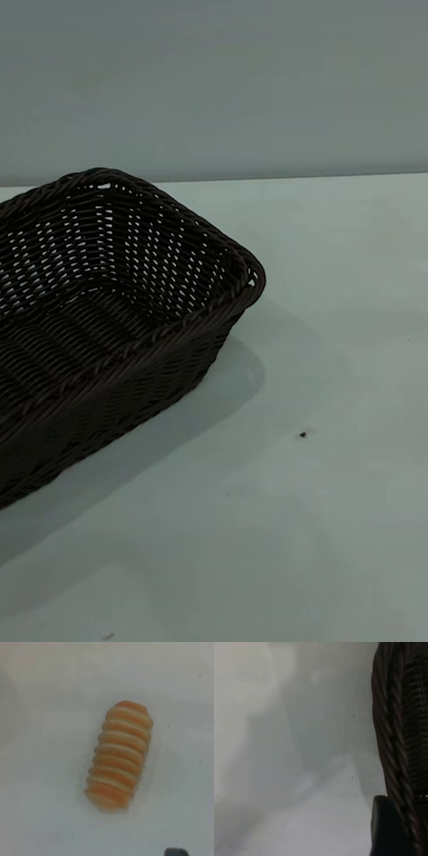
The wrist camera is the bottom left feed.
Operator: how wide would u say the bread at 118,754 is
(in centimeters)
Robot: About 6.3cm, judging by the image.
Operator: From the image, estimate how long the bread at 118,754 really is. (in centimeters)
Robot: Maybe 14.5cm.
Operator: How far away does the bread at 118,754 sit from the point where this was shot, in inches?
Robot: Maybe 16.8in.
